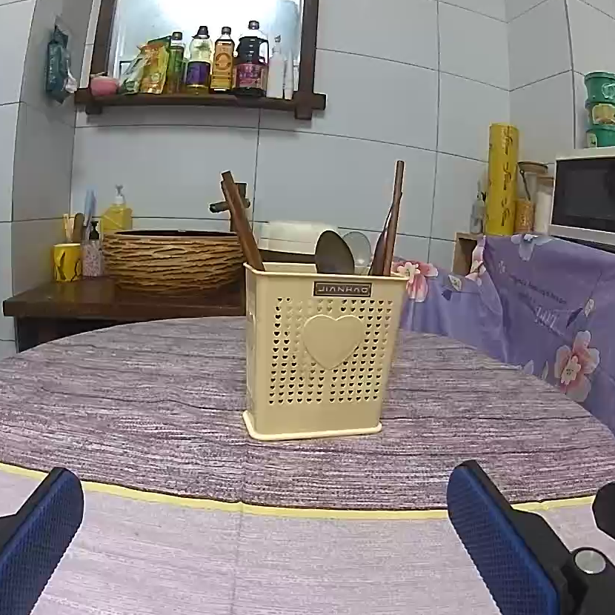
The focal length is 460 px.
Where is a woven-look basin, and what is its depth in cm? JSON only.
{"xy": [150, 260], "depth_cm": 97.2}
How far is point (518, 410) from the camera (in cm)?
48.3
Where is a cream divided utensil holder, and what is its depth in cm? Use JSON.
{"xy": [319, 333], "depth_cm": 38.8}
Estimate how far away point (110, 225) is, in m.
1.28
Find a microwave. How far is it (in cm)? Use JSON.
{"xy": [611, 196], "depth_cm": 78.8}
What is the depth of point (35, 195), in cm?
106.1
